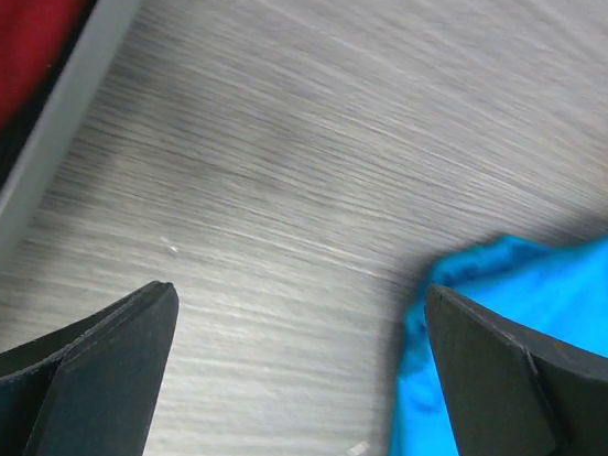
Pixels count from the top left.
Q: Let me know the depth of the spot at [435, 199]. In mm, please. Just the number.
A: 242
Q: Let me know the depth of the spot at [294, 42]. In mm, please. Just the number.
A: 193
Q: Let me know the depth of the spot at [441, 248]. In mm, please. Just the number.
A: 252
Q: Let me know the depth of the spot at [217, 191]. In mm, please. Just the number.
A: 197
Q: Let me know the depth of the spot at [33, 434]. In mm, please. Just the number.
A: 71
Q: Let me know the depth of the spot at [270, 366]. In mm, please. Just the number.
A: 231
